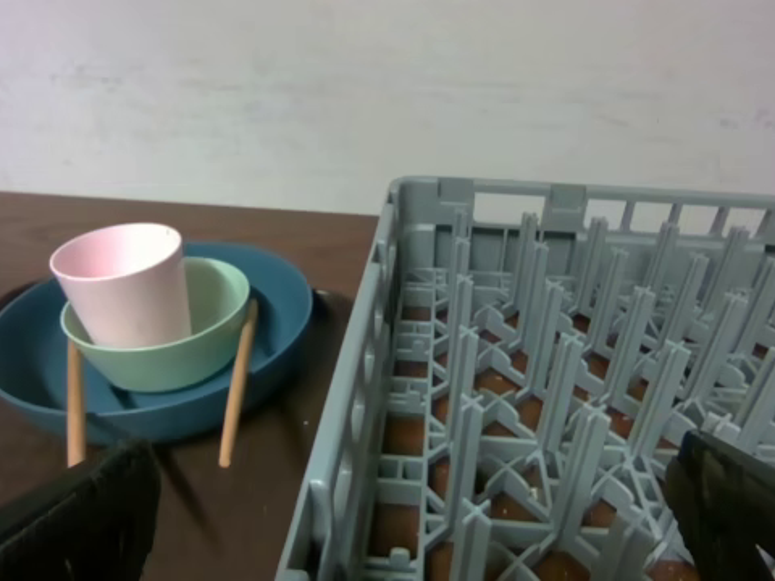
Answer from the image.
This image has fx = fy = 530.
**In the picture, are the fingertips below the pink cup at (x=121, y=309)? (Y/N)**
Y

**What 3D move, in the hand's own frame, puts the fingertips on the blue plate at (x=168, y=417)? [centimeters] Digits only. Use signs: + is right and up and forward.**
(-13, -11, 16)

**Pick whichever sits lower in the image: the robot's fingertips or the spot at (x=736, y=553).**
the spot at (x=736, y=553)

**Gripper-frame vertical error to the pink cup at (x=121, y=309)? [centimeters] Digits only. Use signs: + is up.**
-7

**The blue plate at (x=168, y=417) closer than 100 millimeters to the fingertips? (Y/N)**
N

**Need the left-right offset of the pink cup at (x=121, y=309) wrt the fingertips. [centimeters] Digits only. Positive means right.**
-17

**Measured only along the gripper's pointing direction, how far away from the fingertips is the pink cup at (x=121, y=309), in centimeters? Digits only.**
20

